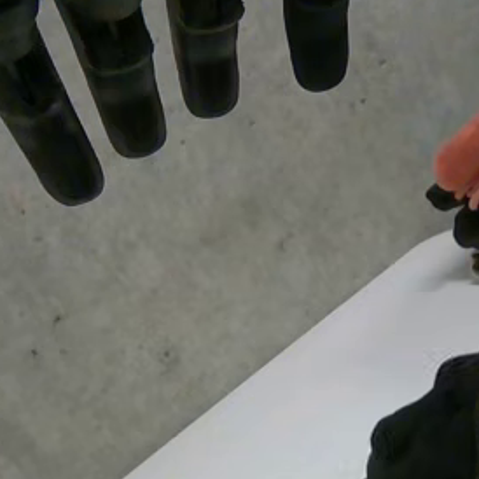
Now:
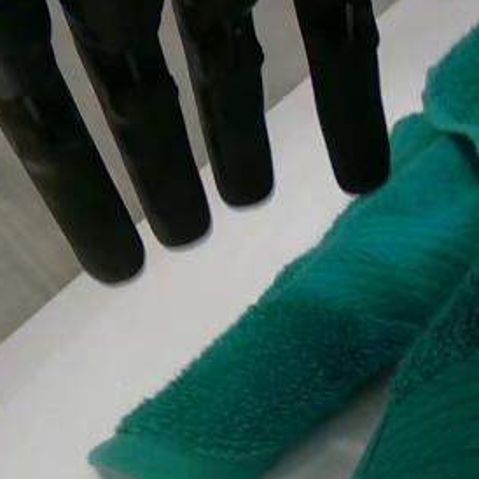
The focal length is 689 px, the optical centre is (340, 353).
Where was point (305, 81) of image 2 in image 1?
[292, 345]
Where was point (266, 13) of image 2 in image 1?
[263, 286]
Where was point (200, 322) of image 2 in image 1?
out of view
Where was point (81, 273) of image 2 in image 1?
out of view
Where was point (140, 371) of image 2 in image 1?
out of view
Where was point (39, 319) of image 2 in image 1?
out of view
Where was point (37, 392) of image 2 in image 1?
out of view
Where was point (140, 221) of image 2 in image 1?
[127, 475]
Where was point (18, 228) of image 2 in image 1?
out of view
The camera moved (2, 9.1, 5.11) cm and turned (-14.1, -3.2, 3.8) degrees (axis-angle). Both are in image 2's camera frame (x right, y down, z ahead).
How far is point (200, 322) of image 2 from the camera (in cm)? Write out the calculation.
Same point in image 1: out of view, so can't triangulate
Depth ≈ 35.9 cm
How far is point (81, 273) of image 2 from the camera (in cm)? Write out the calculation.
Same point in image 1: out of view, so can't triangulate
Depth ≈ 63.6 cm
